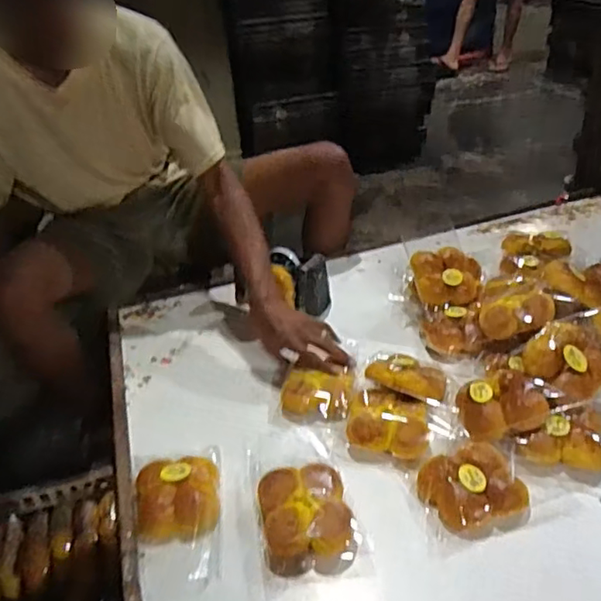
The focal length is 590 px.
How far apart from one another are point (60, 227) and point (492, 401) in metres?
0.862

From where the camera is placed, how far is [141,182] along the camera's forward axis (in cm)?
119.7

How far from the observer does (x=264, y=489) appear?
0.748m

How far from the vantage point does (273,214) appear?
139.7cm

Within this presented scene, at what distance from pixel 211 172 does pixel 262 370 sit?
1.222ft

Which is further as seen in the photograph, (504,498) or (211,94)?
(211,94)

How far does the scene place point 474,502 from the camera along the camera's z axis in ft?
2.353

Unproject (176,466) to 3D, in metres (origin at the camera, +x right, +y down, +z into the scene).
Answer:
(-0.165, 0.221, 0.786)

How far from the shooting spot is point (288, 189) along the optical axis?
126.8cm

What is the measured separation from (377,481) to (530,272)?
1.794 feet

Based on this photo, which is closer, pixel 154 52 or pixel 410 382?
pixel 410 382

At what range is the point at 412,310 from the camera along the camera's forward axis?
3.597 ft

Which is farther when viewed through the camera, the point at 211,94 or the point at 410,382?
the point at 211,94

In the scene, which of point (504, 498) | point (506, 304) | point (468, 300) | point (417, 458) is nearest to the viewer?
point (504, 498)

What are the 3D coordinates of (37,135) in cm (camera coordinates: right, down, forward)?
(-47.3, -29.7, 106.0)

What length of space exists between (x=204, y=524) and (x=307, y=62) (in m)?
1.876

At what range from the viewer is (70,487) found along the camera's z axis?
100.2 cm

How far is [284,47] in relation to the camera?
212.6 centimetres

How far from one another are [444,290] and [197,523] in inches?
23.11

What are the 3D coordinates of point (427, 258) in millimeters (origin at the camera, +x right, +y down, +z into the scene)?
(234, -77, 1075)

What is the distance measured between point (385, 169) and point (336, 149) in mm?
1256

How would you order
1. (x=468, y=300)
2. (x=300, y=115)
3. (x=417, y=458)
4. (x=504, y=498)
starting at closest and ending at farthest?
(x=504, y=498)
(x=417, y=458)
(x=468, y=300)
(x=300, y=115)

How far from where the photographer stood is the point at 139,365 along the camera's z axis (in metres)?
1.045
